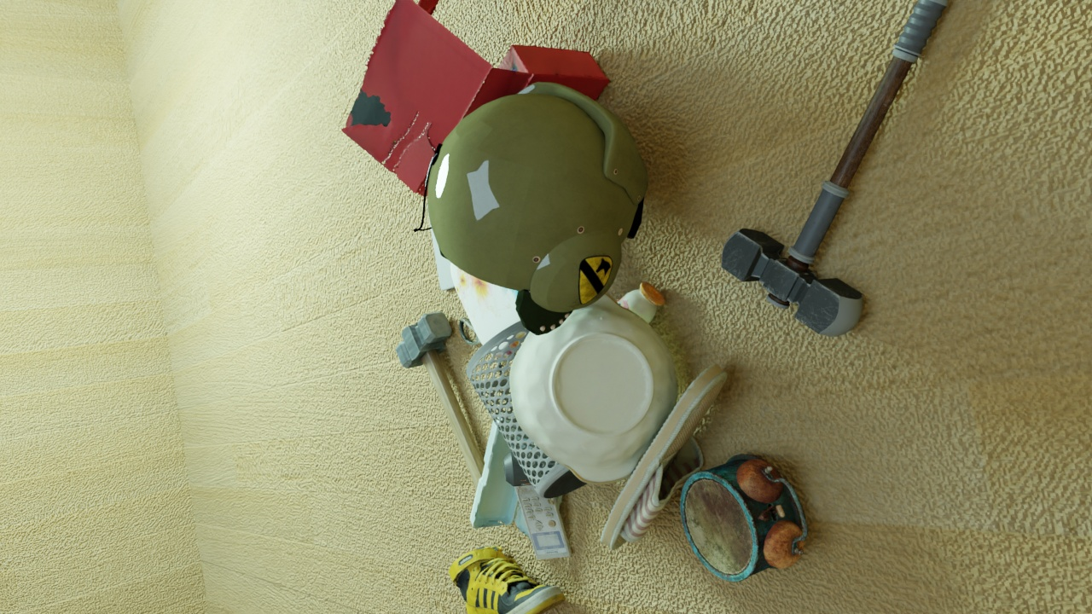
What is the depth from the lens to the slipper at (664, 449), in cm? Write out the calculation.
Edge pixels: (725, 369), (611, 549)
True size across the view ≈ 23.6 cm
Apparent size = √((725 − 611)² + (549 − 369)²) = 213 px
Focal length ≈ 780 px
Depth = focal length × true size ÷ apparent size = 780 × 23.6 ÷ 213 = 86.4 cm
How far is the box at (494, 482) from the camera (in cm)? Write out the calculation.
Edge pixels: (493, 423), (518, 529)
True size across the view ≈ 15.4 cm
Apparent size = √((518 − 493)² + (529 − 423)²) = 109 px
Depth = focal length × true size ÷ apparent size = 780 × 15.4 ÷ 109 = 110.2 cm
